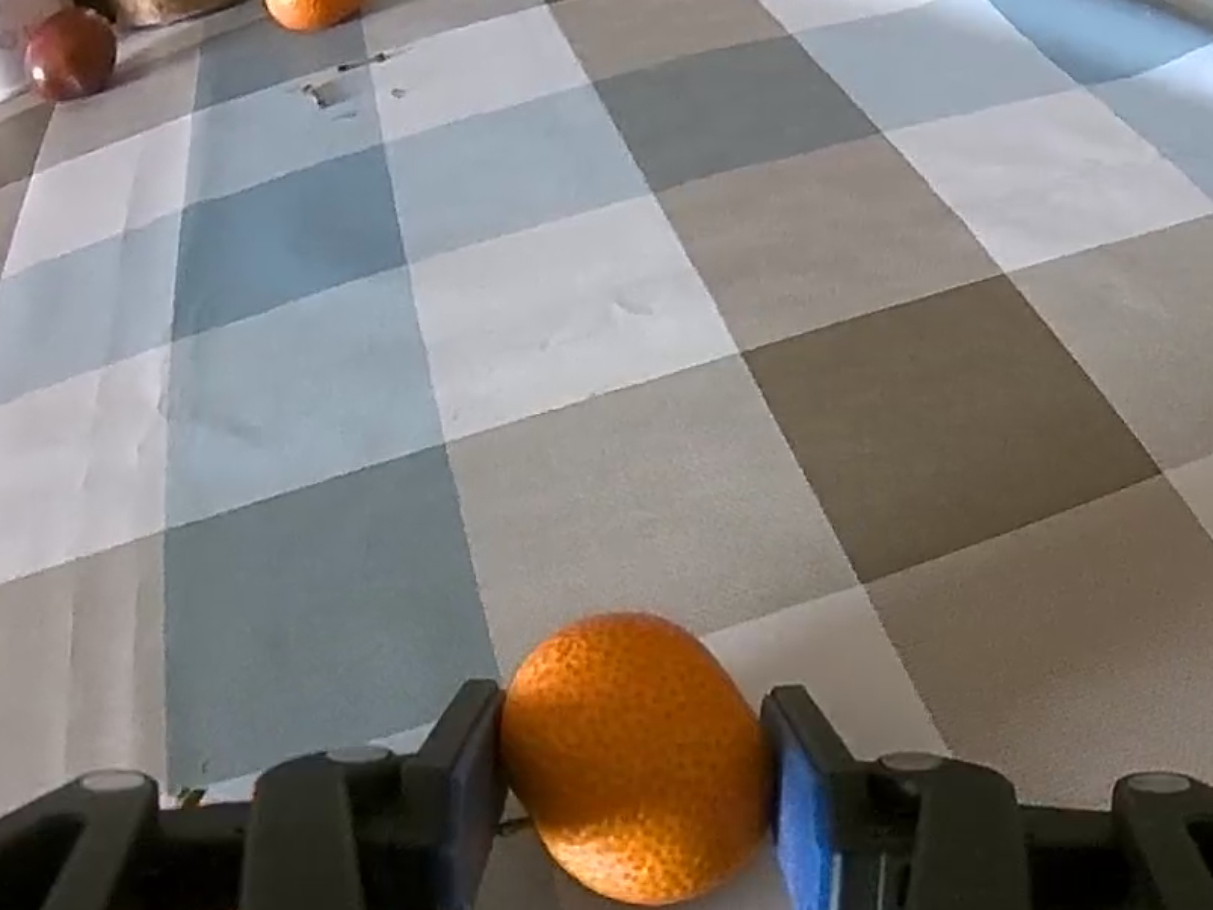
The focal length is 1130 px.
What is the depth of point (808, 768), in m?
0.103
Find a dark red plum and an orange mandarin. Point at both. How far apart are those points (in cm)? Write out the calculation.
Dark red plum: pixel (71, 53), depth ≈ 35.9 cm
Orange mandarin: pixel (633, 753), depth ≈ 12.0 cm
Offset across the image ≈ 27.1 cm
Depth offset = 35.9 − 12.0 = 23.9 cm
Straight-line distance = √(offset across the image² + depth offset²) = √(27.1² + 23.9²) = 36.1 cm
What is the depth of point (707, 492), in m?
0.208
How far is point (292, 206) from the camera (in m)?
0.297
